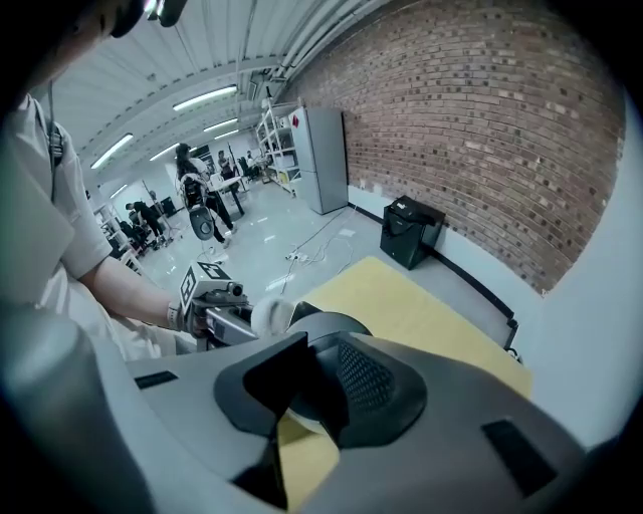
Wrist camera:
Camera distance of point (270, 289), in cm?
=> 143.2 centimetres.
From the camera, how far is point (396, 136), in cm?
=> Looks like 121.1 centimetres.
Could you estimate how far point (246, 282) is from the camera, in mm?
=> Around 1539 millimetres.
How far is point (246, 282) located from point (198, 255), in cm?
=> Best guess: 139.3 centimetres.
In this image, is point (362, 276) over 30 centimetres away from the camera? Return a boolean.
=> true
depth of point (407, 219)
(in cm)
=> Point (407, 219) sits about 109.1 centimetres away.
